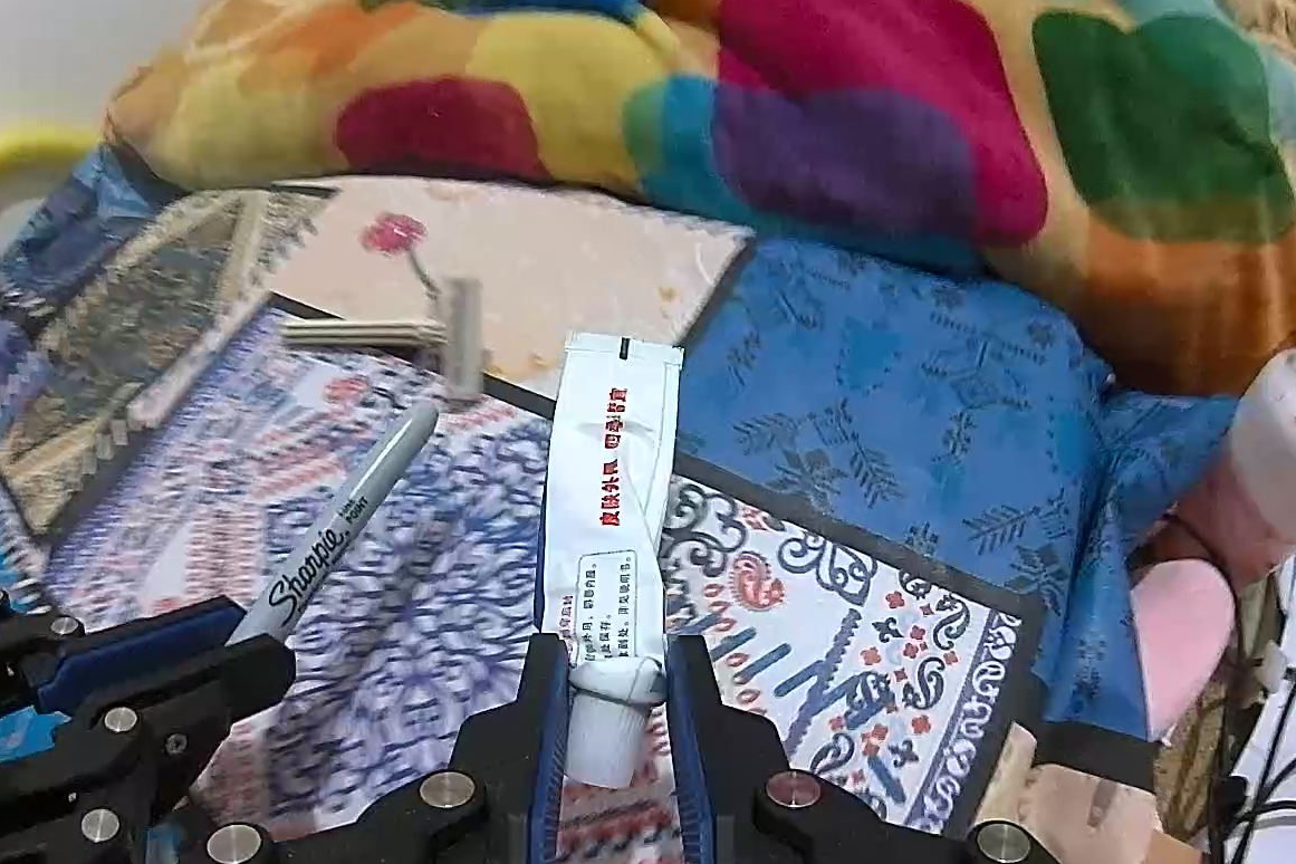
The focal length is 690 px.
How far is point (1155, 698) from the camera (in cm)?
19.4
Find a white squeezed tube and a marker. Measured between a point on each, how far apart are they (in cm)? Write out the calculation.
White squeezed tube: at (611, 459), depth ≈ 14.7 cm
Marker: at (281, 600), depth ≈ 14.9 cm
Gap in the image plane ≈ 8.4 cm
Depth gap = 14.9 − 14.7 = 0.2 cm
Distance = √(gap in the image plane² + depth gap²) = √(8.4² + 0.2²) = 8.4 cm
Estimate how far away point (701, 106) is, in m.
0.28
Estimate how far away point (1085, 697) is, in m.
0.16
